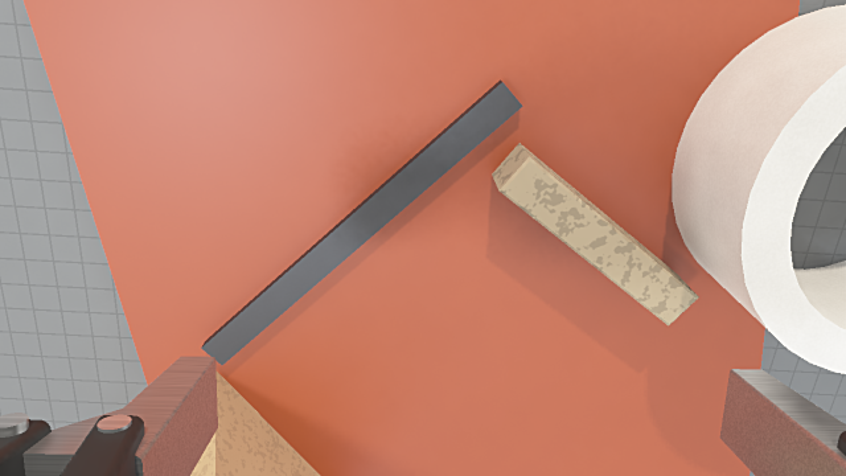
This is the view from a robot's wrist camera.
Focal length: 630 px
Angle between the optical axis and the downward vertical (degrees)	22 degrees
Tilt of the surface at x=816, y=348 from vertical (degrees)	90 degrees
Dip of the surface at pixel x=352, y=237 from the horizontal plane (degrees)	0 degrees
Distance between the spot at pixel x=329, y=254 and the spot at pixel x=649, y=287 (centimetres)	10.6 cm
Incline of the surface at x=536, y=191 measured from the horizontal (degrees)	0 degrees
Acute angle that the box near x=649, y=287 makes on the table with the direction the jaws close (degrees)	37 degrees
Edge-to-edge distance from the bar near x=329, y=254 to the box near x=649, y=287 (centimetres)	0.9 cm
